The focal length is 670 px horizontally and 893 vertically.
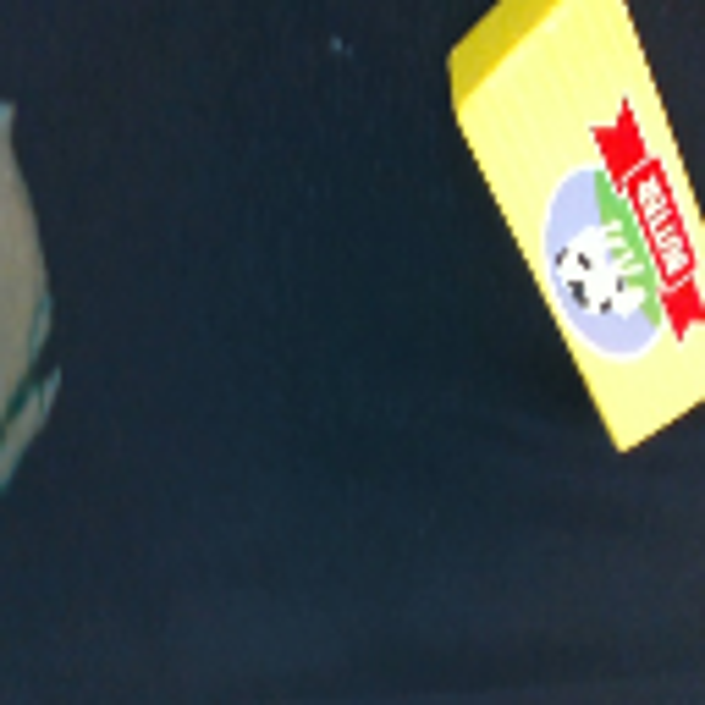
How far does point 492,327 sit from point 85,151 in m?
0.11

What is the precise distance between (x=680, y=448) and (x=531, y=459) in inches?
1.77

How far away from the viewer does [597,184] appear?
148 millimetres

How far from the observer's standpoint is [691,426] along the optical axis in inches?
7.95

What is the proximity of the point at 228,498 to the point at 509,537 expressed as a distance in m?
0.09

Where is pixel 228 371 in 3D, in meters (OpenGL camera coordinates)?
(-0.034, -0.003, -0.184)

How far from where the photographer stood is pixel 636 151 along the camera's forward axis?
0.14m

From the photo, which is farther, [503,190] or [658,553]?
[658,553]

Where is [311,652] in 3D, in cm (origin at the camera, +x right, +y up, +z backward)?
(-1.4, -7.8, -23.7)

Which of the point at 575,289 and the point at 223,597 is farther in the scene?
the point at 223,597

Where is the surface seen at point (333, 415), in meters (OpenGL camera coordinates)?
(-0.005, -0.012, -0.193)

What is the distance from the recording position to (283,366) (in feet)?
0.61

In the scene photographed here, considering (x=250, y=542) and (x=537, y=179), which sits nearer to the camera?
(x=537, y=179)

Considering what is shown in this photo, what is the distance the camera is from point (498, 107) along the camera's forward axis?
5.51 inches

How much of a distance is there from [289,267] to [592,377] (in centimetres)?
8.0

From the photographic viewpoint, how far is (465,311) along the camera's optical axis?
18.1 centimetres

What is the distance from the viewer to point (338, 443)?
0.20 meters

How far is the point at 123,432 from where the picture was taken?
0.19 meters

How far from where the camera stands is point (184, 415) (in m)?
0.19

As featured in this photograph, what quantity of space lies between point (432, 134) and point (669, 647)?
175 millimetres

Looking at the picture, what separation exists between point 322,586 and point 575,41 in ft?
0.48
